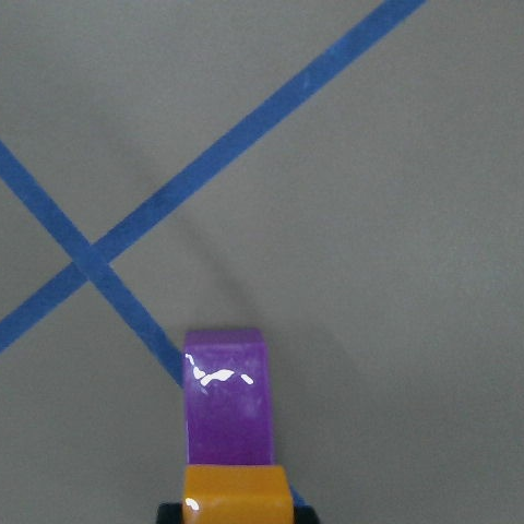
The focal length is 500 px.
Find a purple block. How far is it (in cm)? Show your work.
Position in the image: (227, 381)
Opposite edges: (184, 400), (269, 396)
Size in the image = √((269 - 184)² + (400 - 396)²) = 85 px
Actual size ≈ 3.0 cm
Depth = focal length × actual size / size in the image = 500 × 3.0 / 85 = 17.6 cm
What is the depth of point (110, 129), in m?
0.196
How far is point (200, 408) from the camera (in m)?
0.177
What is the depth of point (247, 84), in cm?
19.2
